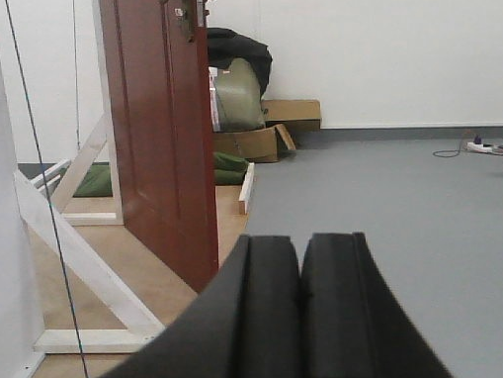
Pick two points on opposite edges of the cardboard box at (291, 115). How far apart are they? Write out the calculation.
Actual span: about 24.3 cm
Endpoints: (291, 100), (291, 133)
Span in the image = 133 - 100 = 33 px
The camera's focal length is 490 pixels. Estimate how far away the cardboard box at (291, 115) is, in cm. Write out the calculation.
Distance = focal length * actual span / span in the image = 490 * 24.3 / 33 = 360.8 cm
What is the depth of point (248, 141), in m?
3.311
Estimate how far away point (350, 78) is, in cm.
380.4
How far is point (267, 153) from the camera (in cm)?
336.6
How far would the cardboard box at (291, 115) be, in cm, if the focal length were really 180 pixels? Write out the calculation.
Distance = focal length * actual span / span in the image = 180 * 24.3 / 33 = 132.5 cm
